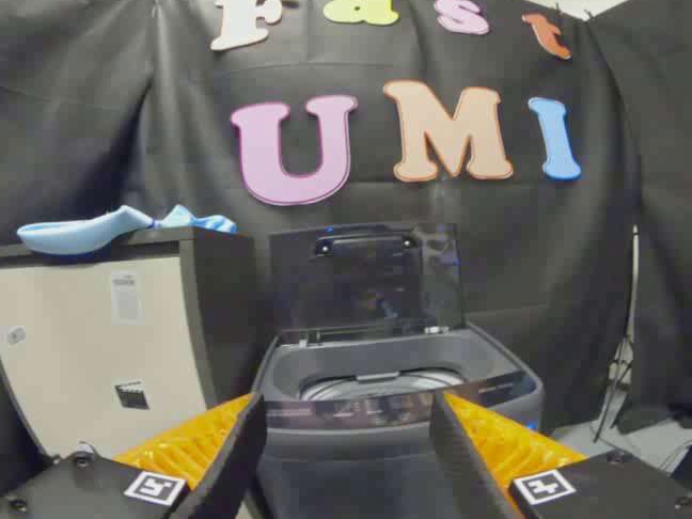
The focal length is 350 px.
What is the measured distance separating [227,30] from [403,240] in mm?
841

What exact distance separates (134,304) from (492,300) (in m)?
0.792

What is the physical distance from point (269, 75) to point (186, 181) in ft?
1.224

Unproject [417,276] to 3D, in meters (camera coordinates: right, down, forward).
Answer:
(0.127, 0.034, 0.617)

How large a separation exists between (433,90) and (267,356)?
804 millimetres

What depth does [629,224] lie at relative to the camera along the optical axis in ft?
2.826

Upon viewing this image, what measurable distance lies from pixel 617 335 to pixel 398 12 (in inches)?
53.85

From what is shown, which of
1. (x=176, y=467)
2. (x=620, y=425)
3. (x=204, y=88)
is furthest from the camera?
(x=620, y=425)

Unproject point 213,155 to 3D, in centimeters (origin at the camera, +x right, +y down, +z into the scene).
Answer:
(-33.1, -29.6, 79.1)

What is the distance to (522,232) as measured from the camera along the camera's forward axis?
829 millimetres

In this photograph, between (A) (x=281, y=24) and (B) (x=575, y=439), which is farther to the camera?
(B) (x=575, y=439)

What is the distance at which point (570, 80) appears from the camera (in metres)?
0.832

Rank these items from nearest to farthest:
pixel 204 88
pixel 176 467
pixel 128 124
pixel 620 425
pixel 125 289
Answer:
pixel 176 467 < pixel 125 289 < pixel 128 124 < pixel 204 88 < pixel 620 425

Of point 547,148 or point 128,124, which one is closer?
point 128,124

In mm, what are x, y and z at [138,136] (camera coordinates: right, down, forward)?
(-529, -358, 723)

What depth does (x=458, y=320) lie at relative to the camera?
0.613 metres

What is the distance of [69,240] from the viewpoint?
26.9cm

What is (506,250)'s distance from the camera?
2.718 ft

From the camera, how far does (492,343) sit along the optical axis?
0.516 metres

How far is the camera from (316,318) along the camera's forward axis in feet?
2.041

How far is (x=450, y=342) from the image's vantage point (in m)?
0.583

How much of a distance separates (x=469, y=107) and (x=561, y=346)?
81.3cm
